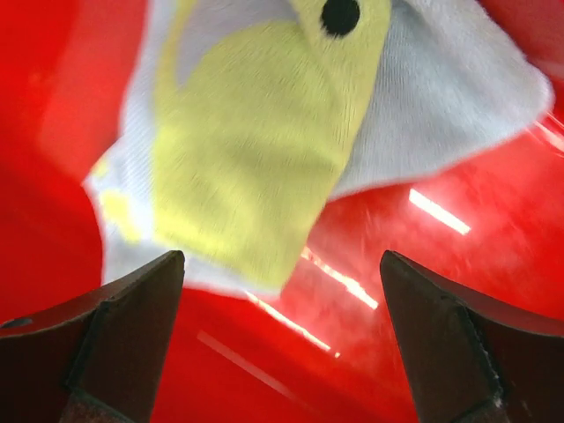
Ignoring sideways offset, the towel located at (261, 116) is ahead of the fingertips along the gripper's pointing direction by 6.3 cm.
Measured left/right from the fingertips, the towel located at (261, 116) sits 1.0 cm left.
